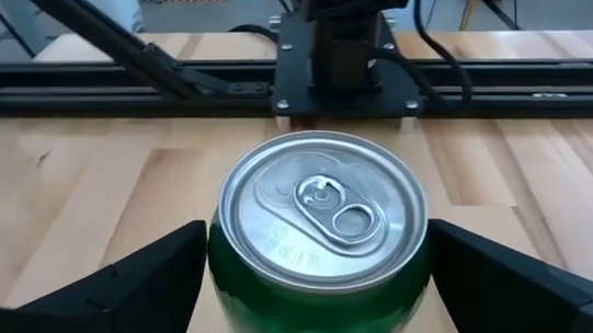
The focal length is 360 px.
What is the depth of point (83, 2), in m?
0.27
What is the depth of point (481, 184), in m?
0.26
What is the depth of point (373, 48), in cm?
29.2
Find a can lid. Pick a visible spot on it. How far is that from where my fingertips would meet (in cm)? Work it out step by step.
Where the fingertips would meet: pixel (320, 232), depth ≈ 10.9 cm
Can lid: pixel (324, 215), depth ≈ 9.0 cm
Ahead = object depth - fingertip depth = 9.0 - 10.9 = -1.9 cm
Right of the fingertips ≈ -0.1 cm
Down from the fingertips ≈ -0.8 cm
Distance = √(ahead² + right² + down²) = √((-1.9)² + (-0.1)² + (-0.8)²) = 2.1 cm
